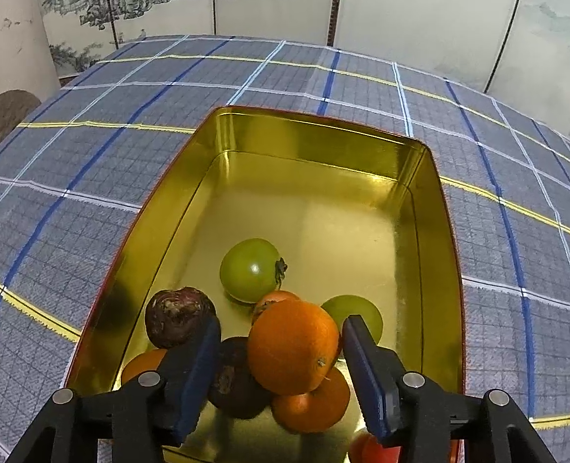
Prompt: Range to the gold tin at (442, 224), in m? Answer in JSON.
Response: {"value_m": 0.175}

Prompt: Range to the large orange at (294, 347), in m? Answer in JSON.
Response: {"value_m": 0.105}

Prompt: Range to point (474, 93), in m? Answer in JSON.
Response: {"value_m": 0.448}

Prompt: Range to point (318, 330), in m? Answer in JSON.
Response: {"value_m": 0.109}

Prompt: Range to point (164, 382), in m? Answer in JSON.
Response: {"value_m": 0.071}

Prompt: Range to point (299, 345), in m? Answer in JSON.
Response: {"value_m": 0.105}

